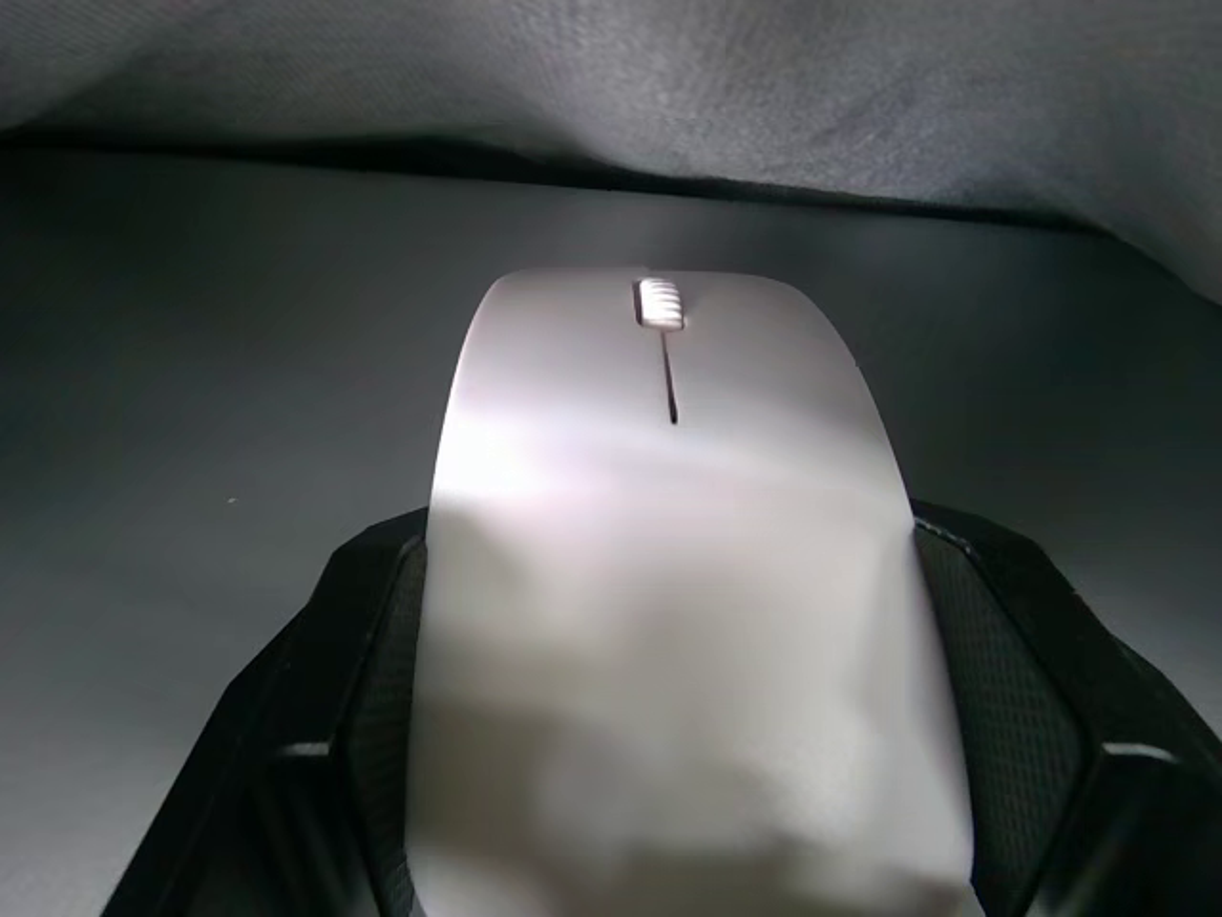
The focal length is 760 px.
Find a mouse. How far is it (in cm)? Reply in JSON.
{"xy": [684, 707], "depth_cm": 7.1}
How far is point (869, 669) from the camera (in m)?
0.074
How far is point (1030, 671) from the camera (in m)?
0.064
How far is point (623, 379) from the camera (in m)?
0.089
